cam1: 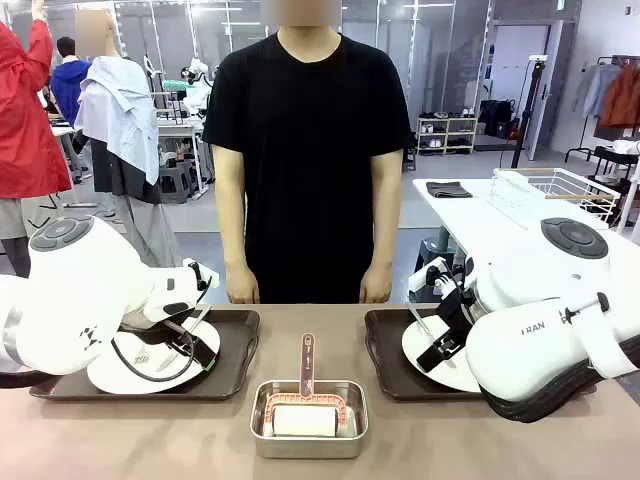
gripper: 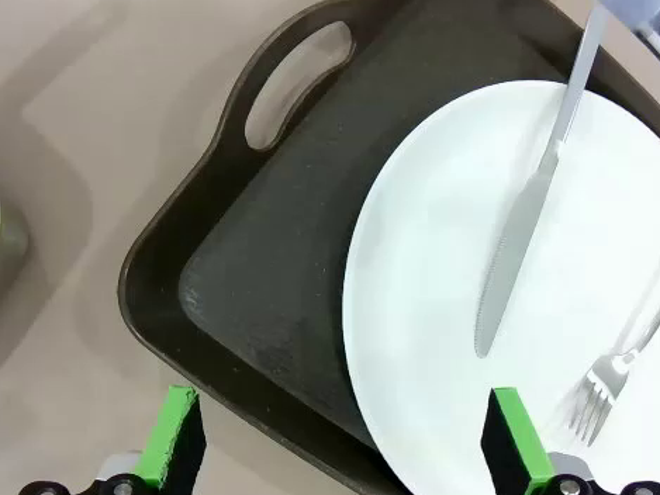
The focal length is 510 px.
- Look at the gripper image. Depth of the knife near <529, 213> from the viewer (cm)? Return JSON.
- {"value_cm": 26.7}
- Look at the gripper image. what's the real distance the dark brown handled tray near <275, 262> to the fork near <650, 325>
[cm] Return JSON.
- {"value_cm": 22.5}
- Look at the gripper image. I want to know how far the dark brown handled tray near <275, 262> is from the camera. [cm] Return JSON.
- {"value_cm": 24.6}
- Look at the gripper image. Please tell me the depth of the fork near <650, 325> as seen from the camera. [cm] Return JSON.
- {"value_cm": 26.3}
